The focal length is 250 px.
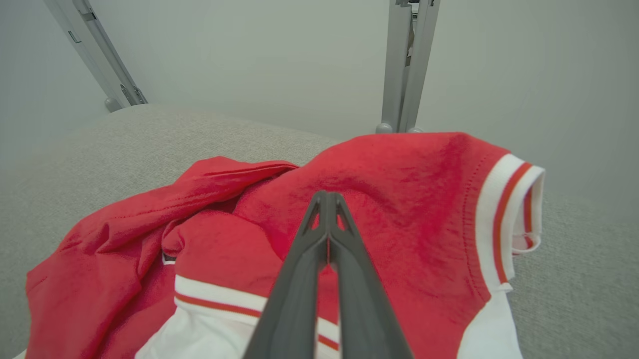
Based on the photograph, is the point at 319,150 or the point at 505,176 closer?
the point at 505,176

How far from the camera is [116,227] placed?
6.68 inches

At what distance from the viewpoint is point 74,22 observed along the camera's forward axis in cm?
70.2

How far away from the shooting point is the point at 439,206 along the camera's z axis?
0.129 metres

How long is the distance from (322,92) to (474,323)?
534 mm

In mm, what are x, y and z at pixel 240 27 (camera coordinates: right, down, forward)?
(-185, -358, 573)

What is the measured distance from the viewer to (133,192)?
262mm

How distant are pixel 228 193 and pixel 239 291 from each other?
0.236 feet

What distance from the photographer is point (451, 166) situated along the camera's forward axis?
0.124m

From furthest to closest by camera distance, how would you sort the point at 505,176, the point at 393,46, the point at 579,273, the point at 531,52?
the point at 393,46 → the point at 531,52 → the point at 579,273 → the point at 505,176

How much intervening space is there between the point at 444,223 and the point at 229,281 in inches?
4.87

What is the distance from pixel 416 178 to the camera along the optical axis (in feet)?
0.429

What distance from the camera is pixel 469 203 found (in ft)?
0.388

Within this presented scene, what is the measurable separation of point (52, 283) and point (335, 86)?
21.14 inches

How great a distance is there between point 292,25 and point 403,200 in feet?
1.687

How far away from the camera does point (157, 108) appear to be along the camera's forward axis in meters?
0.458

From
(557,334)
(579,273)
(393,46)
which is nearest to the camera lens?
(557,334)

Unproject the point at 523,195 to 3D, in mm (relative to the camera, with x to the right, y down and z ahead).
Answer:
(90, 7, 106)

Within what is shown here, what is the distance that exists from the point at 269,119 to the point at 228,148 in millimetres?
438

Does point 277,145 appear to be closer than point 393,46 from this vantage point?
Yes

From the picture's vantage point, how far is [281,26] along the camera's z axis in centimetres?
52.4

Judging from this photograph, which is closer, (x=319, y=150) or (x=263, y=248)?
(x=263, y=248)

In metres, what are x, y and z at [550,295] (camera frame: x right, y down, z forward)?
(0.154, 0.078, 0.155)
